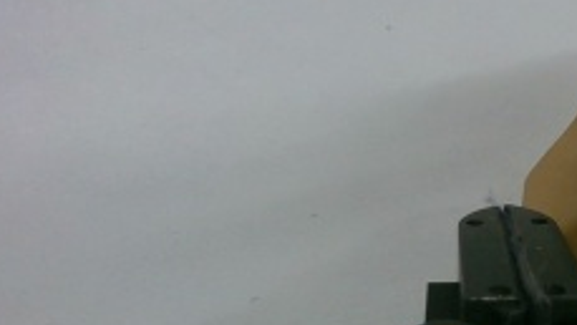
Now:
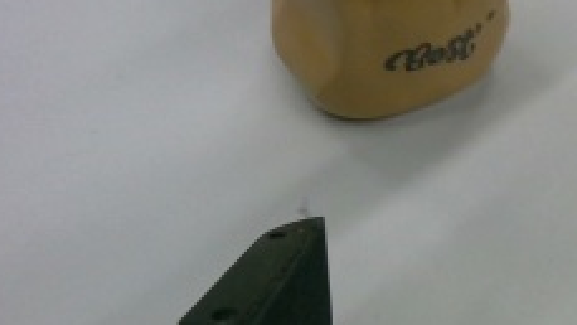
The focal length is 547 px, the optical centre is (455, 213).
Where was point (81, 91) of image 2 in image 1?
[245, 226]
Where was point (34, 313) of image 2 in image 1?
out of view
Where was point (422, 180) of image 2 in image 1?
out of view
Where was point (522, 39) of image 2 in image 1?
out of view
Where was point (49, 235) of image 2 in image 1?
out of view
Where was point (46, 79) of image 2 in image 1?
[208, 193]
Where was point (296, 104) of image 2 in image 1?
out of view
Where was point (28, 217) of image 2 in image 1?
out of view
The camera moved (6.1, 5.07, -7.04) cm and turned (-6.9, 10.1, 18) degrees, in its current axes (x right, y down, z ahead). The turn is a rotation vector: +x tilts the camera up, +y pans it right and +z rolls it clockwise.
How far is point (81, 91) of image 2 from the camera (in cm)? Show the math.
Same point in image 1: (245, 226)
Lens distortion: small
Without the rotation = (245, 226) rotated by (6.9, -10.1, -18) degrees = (133, 245)
Parallax in y = 245 - 91 = 154 px
Pixels from centre = 245 - 213 = 32 px
Depth = (focal length × move down - pixels from centre × move ahead) / parallax = (547 × 5.07 - 32 × (-7.04)) / 154 = (2773.29 - (-225.28)) / 154 = 2998.57 / 154 = 19.5 cm
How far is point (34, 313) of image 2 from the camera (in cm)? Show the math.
Same point in image 1: out of view, so can't triangulate
Depth ≈ 15.6 cm
